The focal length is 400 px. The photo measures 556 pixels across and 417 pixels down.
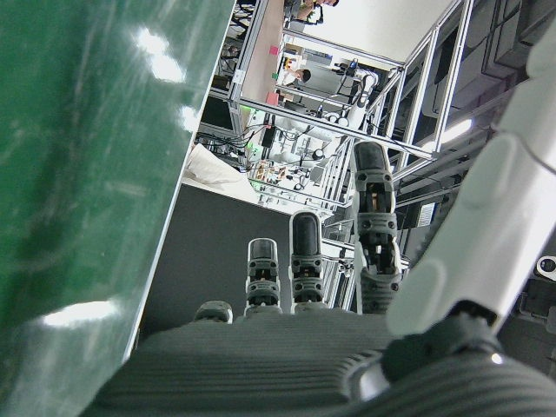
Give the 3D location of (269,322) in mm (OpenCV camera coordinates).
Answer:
(-2, 27, 99)

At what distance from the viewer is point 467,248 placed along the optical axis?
65 millimetres

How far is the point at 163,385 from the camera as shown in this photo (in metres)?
0.071

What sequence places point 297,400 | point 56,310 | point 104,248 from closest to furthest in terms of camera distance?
1. point 297,400
2. point 56,310
3. point 104,248

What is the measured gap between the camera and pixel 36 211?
0.285 feet

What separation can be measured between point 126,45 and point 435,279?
0.093m

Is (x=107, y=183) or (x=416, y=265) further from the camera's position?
(x=107, y=183)

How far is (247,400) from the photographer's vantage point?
0.218 feet

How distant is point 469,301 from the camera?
0.065 m

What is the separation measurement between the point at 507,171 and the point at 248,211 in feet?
1.606

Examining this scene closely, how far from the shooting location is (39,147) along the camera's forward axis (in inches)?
3.17

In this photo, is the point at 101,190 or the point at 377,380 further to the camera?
the point at 101,190

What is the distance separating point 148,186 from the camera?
0.539ft

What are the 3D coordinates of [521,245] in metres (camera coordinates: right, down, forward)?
(0.038, 0.005, 0.062)

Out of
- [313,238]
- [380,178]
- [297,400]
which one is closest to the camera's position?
[297,400]

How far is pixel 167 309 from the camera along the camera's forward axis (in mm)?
593

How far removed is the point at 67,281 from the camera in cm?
11.3

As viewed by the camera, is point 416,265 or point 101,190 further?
point 101,190

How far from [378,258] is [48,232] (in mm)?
124

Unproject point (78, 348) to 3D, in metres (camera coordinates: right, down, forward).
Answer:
(-0.069, 0.047, 0.138)

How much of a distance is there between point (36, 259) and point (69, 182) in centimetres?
1.9
